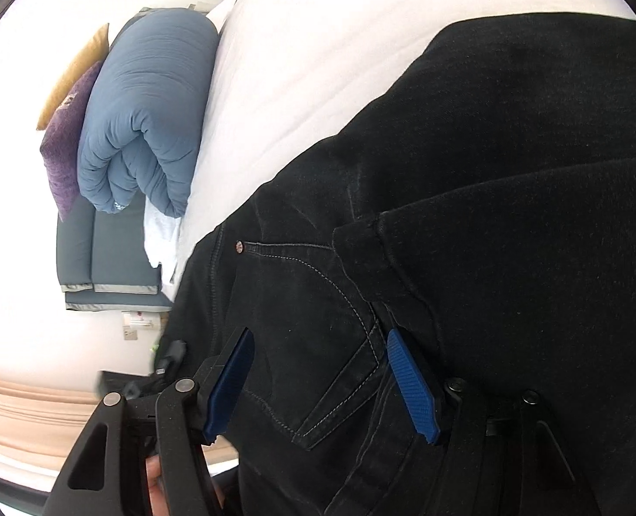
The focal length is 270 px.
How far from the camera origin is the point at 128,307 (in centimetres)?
121.7

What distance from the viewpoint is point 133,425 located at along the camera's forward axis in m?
0.058

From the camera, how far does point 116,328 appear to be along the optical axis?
1.235 meters

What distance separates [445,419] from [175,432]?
0.077m

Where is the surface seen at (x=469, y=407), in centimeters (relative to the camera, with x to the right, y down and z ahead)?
(4.6, 4.5, 6.2)

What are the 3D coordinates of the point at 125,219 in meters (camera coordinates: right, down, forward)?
(-1.006, -0.210, 1.135)

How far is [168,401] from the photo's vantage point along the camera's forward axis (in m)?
0.064

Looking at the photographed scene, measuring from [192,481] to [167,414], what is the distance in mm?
27

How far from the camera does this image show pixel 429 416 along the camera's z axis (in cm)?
6.6

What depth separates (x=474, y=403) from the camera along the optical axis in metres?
0.064

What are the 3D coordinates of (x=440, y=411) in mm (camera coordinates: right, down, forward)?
(37, 46, 66)

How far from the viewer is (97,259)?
1.070 metres

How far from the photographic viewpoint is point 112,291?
1.141 metres

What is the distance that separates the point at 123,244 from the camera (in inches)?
44.86
